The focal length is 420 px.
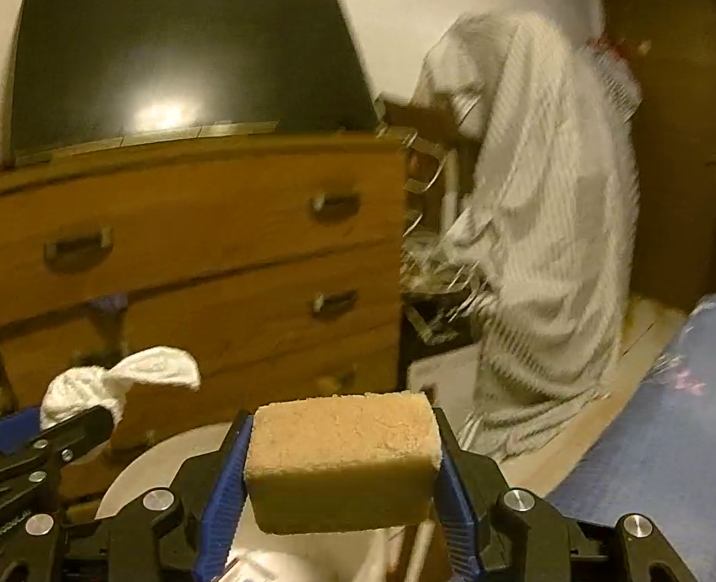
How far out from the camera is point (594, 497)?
0.313 m

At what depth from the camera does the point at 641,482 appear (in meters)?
0.318

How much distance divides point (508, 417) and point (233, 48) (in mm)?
1112

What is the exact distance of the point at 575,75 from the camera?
1.122m

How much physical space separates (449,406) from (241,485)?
945mm

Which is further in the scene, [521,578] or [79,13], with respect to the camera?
[79,13]

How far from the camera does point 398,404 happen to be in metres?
0.107

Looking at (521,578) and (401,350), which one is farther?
(401,350)

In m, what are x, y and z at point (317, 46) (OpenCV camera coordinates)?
(-0.089, -0.577, 0.871)

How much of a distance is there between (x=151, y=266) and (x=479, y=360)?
751 millimetres

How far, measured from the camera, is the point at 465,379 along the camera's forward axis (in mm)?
968

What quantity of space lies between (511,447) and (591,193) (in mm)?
826

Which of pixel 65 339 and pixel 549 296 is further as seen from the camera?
pixel 549 296

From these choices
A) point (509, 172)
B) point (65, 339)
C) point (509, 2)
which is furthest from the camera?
point (509, 2)

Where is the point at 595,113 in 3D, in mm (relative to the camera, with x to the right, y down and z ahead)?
(876, -661, 1272)

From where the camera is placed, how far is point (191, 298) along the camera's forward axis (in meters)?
0.577

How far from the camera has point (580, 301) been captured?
115.3cm

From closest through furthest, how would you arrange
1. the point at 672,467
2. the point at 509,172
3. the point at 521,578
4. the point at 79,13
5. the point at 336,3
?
the point at 521,578 < the point at 672,467 < the point at 79,13 < the point at 336,3 < the point at 509,172

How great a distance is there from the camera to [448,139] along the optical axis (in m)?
1.244

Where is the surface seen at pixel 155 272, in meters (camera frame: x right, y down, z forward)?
(-0.277, -0.028, 0.531)

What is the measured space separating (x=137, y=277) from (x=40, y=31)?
0.573 m

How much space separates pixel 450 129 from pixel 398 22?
1.252ft

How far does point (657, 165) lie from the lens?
179.1cm
